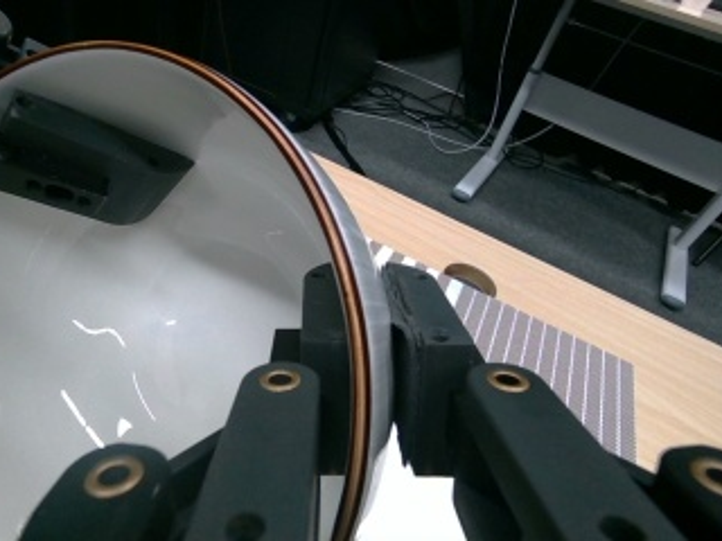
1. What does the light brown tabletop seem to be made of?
It seems to be made of wood or a wood-look laminate.
2. The mat @ (547, 348) is how far from the camera?
About 0.4 m
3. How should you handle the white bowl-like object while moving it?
Keep a firm, steady grip on its rim and move it slowly so it doesn't slip or knock against anything.
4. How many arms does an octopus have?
An octopus has eight arms.
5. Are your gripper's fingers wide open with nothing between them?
No, they're closed on a rim.
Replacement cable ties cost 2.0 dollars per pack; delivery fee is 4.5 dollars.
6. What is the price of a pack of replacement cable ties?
A pack of replacement cable ties costs 2.0 dollars.
